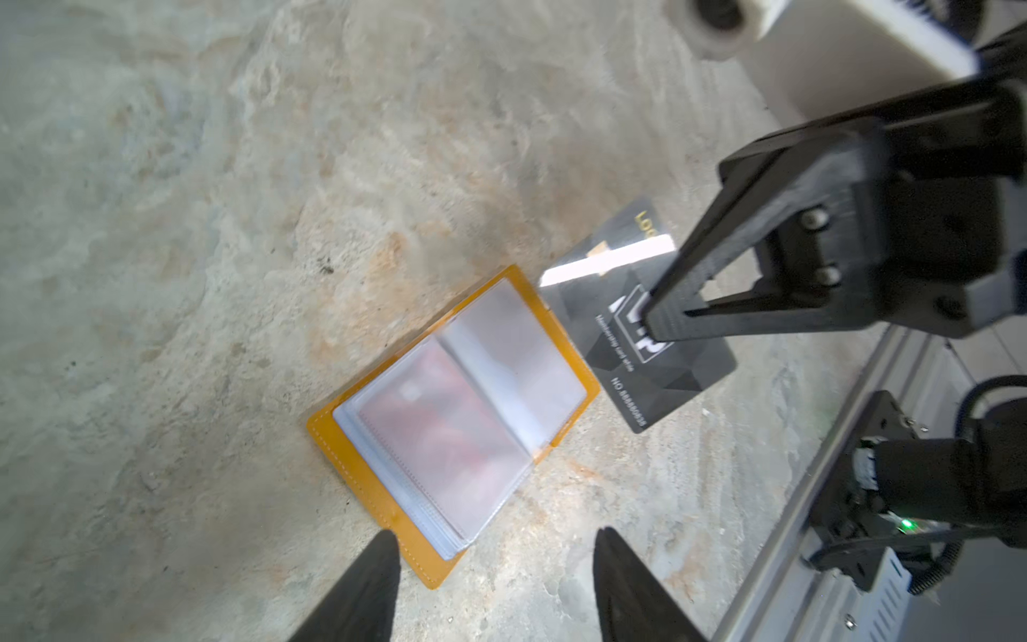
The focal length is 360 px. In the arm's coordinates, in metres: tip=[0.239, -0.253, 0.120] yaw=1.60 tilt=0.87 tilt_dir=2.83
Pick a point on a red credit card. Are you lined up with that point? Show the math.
Red credit card: at (445, 439)
Where the gripper would land if lowered vertically: (418, 514)
Gap right in the image ≈ 0.013 m
Gap up in the image ≈ 0.036 m
Image right, in the arm's axes = (cos(yaw), sin(yaw)) = (cos(1.60), sin(1.60)) = (-0.029, 1.000)
Image up, in the arm's axes = (-sin(yaw), cos(yaw)) = (-1.000, -0.029)
Move = gap right × image right + gap up × image up = 0.013 × (-0.029, 1.000) + 0.036 × (-1.000, -0.029) = (-0.036, 0.012) m
New position = tip + move = (0.239, -0.253) + (-0.036, 0.012) = (0.203, -0.241) m
Length of the move = √((-0.036)² + 0.012²) = 0.038 m
Lined up (within 0.02 m)? 0.038 ≥ 0.02, so no
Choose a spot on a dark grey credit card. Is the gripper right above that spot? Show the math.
Dark grey credit card: at (656, 384)
Where the gripper would land if lowered vertically: (418, 514)
Gap right in the image ≈ 0.090 m
Gap up in the image ≈ 0.053 m
Image right, in the arm's axes = (cos(yaw), sin(yaw)) = (cos(1.60), sin(1.60)) = (-0.029, 1.000)
Image up, in the arm's axes = (-sin(yaw), cos(yaw)) = (-1.000, -0.029)
Move = gap right × image right + gap up × image up = 0.090 × (-0.029, 1.000) + 0.053 × (-1.000, -0.029) = (-0.056, 0.088) m
New position = tip + move = (0.239, -0.253) + (-0.056, 0.088) = (0.183, -0.165) m
Length of the move = √((-0.056)² + 0.088²) = 0.104 m
Lined up (within 0.02 m)? 0.104 ≥ 0.02, so no
